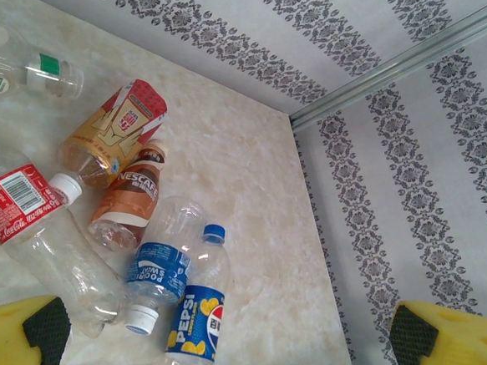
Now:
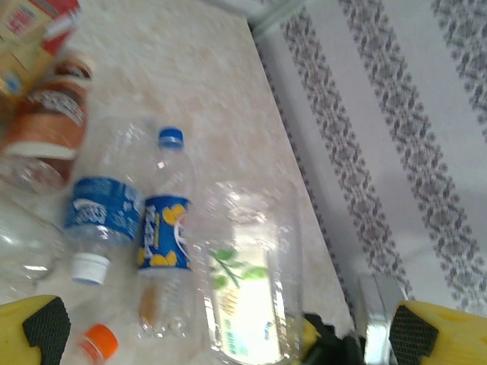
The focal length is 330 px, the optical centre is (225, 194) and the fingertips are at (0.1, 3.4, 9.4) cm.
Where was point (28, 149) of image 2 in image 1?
[117, 217]
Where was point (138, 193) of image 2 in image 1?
[189, 261]
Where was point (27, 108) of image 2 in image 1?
[119, 184]
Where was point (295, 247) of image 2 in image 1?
[312, 327]
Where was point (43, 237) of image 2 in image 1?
[111, 286]
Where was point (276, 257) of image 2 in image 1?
[293, 337]
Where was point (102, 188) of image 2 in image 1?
[163, 252]
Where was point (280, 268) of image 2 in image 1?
[296, 349]
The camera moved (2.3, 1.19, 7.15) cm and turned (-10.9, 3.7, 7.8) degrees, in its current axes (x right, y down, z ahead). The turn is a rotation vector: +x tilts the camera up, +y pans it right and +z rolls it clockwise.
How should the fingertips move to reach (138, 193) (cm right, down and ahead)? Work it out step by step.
Same point in image 1: (189, 261)
Lens distortion: small
Corrected for the turn = (189, 261) rotated by (10.9, -3.7, -7.8) degrees = (173, 203)
Disparity in x = 173 - 138 = 35 px
Pixels from centre = 173 - 225 = -52 px
Depth = (focal length * move right - pixels from centre * move ahead) / disparity = (330 * 2.3 - (-52) * 7.15) / 35 = (759 - (-371.8)) / 35 = 1130.8 / 35 = 32.3 cm
Right of the camera = (x - centre x) * depth / focal length = (138 - 225) * 32.3 / 330 = -8.5 cm
Down from the camera = (y - centre y) * depth / focal length = (193 - 194) * 32.3 / 330 = -0.1 cm
From the fingertips = (right, down, depth) - fingertips = (-8.5, -0.1, 32.3) - (0.1, 3.4, 9.4) = (-8.6, -3.5, 22.9) cm
Would the fingertips close on that exact spot? no
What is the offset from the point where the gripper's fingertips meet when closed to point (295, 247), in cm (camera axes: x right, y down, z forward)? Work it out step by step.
Same point in image 1: (312, 327)
Lens distortion: too large to triangulate
Depth ≈ 16.5 cm
Right of the camera = (x - centre x) * depth / focal length = (295 - 225) * 16.5 / 330 = 3.5 cm
Down from the camera = (y - centre y) * depth / focal length = (247 - 194) * 16.5 / 330 = 2.6 cm
From the fingertips = (right, down, depth) - fingertips = (3.5, 2.6, 16.5) - (0.1, 3.4, 9.4) = (3.4, -0.8, 7.1) cm
Would the fingertips close on that exact spot? no
